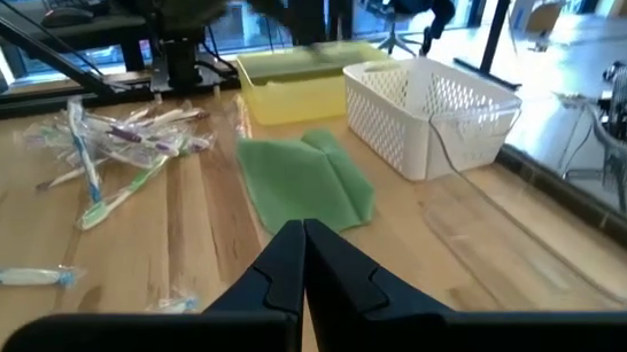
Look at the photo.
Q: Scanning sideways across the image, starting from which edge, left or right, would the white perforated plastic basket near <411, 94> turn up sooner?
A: right
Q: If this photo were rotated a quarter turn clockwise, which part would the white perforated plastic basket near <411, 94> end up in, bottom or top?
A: bottom
